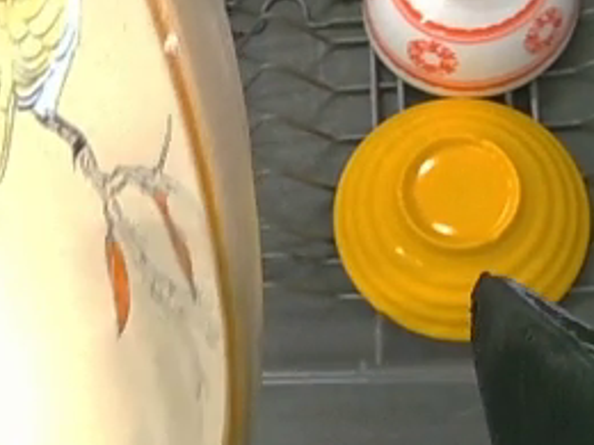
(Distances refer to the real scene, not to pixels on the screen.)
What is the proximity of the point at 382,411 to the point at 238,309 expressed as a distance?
349 millimetres

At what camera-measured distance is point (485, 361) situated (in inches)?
5.74

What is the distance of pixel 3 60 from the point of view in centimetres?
18.6

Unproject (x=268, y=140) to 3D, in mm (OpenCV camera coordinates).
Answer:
(-17, -46, 501)

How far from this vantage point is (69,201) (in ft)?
0.57

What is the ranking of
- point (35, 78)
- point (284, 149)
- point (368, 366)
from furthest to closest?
point (284, 149), point (368, 366), point (35, 78)

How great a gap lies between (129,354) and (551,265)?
304mm

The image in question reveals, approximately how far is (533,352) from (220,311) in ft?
0.14

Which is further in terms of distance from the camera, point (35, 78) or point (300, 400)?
point (300, 400)

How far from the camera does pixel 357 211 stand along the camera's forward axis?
0.45 meters

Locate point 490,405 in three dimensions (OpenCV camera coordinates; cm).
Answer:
(3.0, 2.8, 14.3)

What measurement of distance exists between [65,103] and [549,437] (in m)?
0.10

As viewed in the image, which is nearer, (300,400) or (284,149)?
(300,400)

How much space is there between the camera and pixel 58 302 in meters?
0.19

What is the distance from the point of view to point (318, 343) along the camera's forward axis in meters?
0.47

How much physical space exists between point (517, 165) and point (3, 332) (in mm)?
277

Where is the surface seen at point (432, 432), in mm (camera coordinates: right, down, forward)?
(66, 103, 451)

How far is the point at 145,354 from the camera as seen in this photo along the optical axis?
0.16m

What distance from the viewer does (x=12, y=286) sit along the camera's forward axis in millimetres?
212

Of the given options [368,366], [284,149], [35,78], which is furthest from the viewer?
[284,149]

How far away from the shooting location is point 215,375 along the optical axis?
12.9 cm
